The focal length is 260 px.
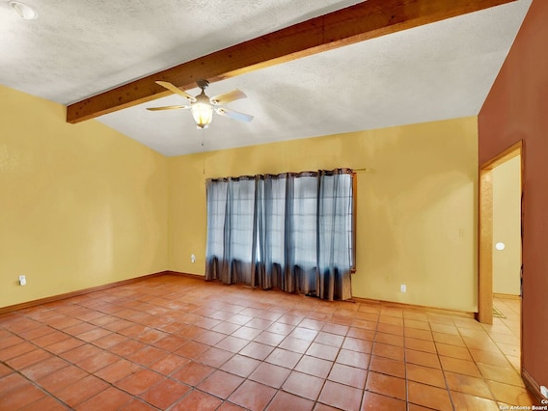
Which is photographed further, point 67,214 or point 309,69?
point 67,214

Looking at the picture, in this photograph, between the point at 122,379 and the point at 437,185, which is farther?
the point at 437,185

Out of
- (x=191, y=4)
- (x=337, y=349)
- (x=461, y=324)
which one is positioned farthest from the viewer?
(x=461, y=324)

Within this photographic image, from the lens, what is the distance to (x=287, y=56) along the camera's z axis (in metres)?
2.30

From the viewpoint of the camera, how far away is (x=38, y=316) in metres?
3.41

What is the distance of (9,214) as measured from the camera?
11.7 ft

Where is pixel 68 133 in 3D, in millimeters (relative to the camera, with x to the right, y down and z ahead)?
(-3395, -1183, 4207)

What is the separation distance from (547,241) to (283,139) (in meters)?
3.58

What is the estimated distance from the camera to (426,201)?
361cm

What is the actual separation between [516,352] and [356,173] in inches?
106

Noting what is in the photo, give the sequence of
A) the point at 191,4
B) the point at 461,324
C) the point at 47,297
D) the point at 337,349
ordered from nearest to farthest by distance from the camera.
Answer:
the point at 191,4 → the point at 337,349 → the point at 461,324 → the point at 47,297

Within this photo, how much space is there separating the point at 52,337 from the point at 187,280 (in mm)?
2603

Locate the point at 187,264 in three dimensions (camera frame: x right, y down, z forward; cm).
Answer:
(-192, 132, 568)

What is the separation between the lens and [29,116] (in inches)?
149

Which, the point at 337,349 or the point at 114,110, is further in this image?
the point at 114,110

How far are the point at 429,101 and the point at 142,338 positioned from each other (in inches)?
173

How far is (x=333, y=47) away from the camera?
7.17 feet

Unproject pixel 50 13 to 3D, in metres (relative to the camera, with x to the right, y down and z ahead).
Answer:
(-1.96, -1.68, 2.24)

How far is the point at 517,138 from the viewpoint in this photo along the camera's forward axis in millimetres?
2256

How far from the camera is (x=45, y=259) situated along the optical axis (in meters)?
3.94

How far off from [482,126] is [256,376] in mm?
3807

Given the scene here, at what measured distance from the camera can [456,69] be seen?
2601mm

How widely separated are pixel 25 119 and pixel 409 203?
5740mm
